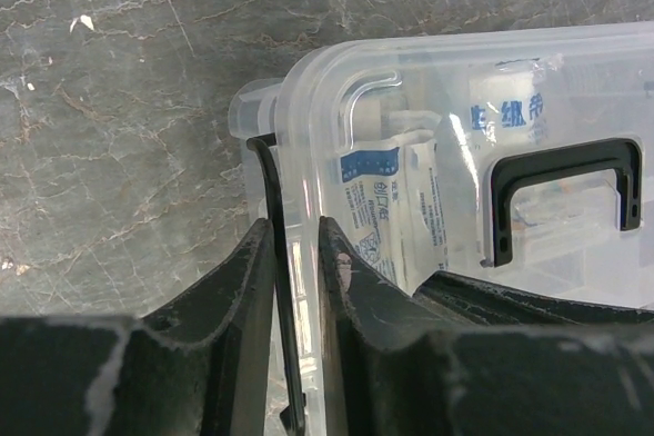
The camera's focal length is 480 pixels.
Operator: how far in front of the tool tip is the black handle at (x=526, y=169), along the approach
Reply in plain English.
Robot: Only counting the approach direction, the black handle at (x=526, y=169) is forward of the fingertip plane by 3.2 centimeters.
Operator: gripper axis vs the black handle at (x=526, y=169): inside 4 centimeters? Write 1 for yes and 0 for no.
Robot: 0
